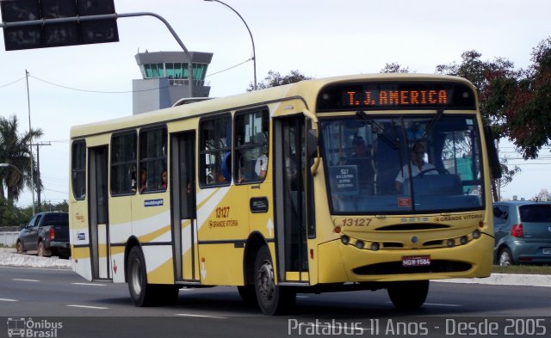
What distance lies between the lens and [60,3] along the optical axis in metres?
24.6

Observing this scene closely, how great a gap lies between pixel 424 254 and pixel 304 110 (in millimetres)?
2313

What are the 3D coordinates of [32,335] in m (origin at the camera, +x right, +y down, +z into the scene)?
(-2.88, 1.98, 14.17)

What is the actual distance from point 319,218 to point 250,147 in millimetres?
2147

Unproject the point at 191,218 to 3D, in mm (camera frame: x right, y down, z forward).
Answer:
(-1267, 741, 18078)

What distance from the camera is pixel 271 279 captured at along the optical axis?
15719 mm

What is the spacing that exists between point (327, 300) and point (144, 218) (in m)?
3.27

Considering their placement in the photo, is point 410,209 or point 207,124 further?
point 207,124

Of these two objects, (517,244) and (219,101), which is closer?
(219,101)

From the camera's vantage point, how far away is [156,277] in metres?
19.0

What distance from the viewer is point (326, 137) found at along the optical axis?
48.5ft

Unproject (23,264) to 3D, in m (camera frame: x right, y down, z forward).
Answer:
(-8.79, 3.34, 41.81)

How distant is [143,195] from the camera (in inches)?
769

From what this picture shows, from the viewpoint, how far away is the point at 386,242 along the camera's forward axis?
14617 mm

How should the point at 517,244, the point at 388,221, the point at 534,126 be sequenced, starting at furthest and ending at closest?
the point at 534,126, the point at 517,244, the point at 388,221

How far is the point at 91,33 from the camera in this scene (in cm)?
2488

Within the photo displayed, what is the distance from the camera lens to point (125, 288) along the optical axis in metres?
26.0

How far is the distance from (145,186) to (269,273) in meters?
4.41

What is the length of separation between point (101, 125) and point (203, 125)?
13.4 feet

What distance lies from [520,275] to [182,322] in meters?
9.13

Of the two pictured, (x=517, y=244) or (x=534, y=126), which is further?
(x=534, y=126)

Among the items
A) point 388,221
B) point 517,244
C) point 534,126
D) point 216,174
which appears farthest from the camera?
point 534,126

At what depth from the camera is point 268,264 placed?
15844mm
